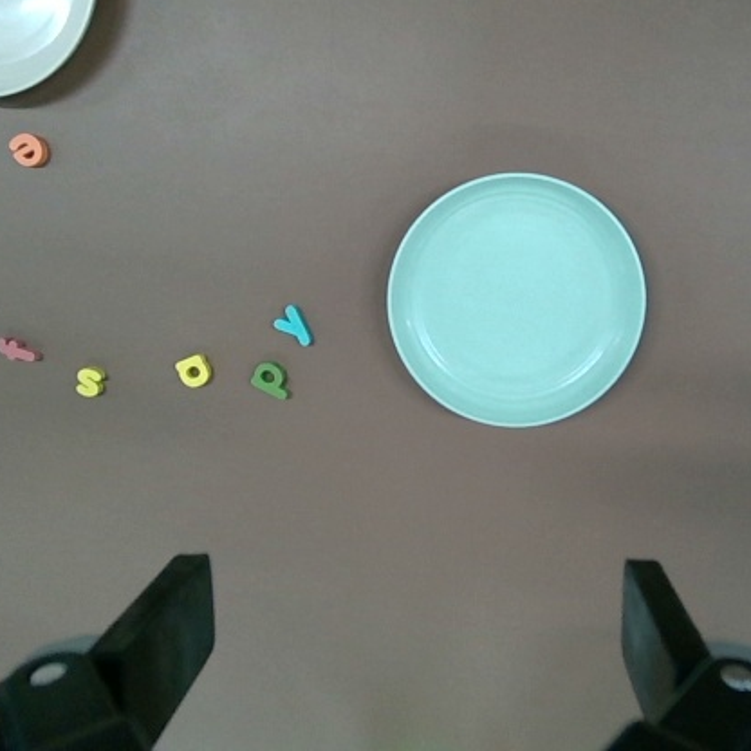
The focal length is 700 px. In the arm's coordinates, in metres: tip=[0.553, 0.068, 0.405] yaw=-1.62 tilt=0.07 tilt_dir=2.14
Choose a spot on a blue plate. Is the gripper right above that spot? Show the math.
Blue plate: at (515, 300)
Going straight down, the gripper lands at: (481, 315)
Gap right in the image ≈ 0.026 m
Gap up in the image ≈ 0.011 m
Image right, in the arm's axes = (cos(yaw), sin(yaw)) = (cos(-1.62), sin(-1.62)) = (-0.049, -0.999)
Image up, in the arm's axes = (-sin(yaw), cos(yaw)) = (0.999, -0.049)
Move = gap right × image right + gap up × image up = 0.026 × (-0.049, -0.999) + 0.011 × (0.999, -0.049) = (0.010, -0.027) m
Target = tip + move = (0.553, 0.068) + (0.010, -0.027) = (0.563, 0.041) m
Distance to move = √(0.010² + (-0.027)²) = 0.029 m
Lined up (within 0.02 m)? 0.029 ≥ 0.02, so no
